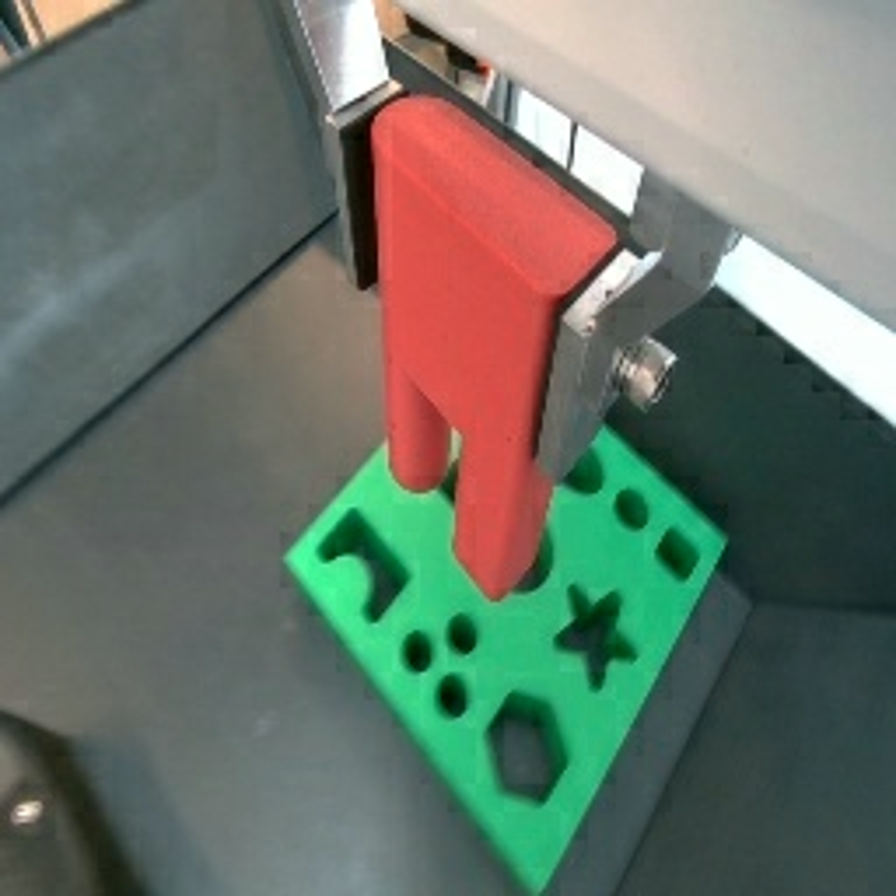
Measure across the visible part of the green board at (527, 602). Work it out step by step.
True size ≈ 23.3 cm
Edges: (407, 723), (657, 473)
Size in the image = √((657 - 407)² + (723 - 473)²) = 354 px
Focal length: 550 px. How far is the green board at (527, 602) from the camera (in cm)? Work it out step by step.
Depth = focal length × true size / size in the image = 550 × 23.3 / 354 = 36.2 cm
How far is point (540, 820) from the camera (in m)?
0.33
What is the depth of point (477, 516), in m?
0.16
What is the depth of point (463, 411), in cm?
14.4
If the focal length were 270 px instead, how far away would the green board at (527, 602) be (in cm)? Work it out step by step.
Depth = focal length × true size / size in the image = 270 × 23.3 / 354 = 17.8 cm
